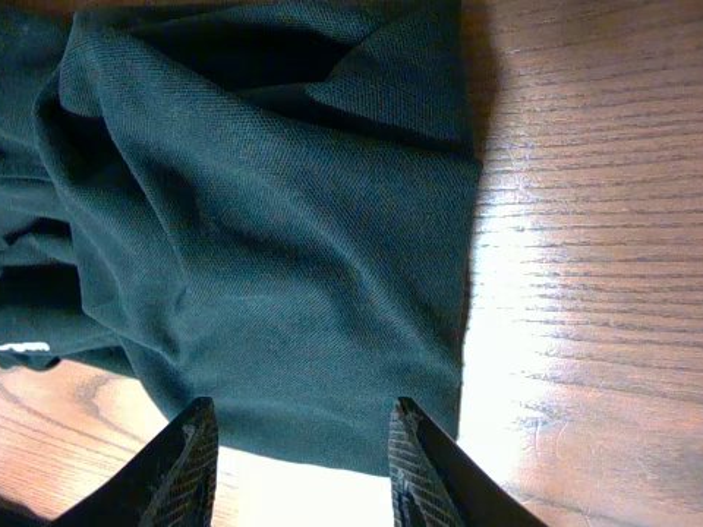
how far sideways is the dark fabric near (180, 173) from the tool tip 4.2 centimeters left
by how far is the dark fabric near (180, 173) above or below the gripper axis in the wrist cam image 3.2 centimeters up
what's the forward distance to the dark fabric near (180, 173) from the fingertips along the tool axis 8.6 centimeters
